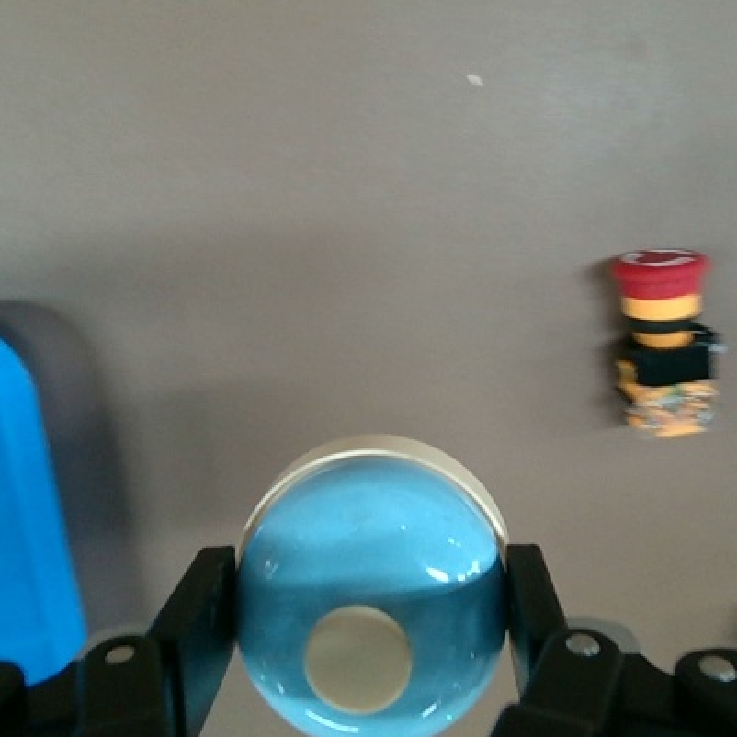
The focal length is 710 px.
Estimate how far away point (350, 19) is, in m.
0.29
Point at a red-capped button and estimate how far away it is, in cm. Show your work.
Pixel: (666, 272)
Endpoints: (614, 273), (702, 273)
Apparent size = 702 - 614 = 88 px
Actual size ~ 3.5 cm
Depth = focal length * actual size / apparent size = 710 * 3.5 / 88 = 28.2 cm
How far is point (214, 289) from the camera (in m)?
0.31
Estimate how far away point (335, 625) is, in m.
0.13
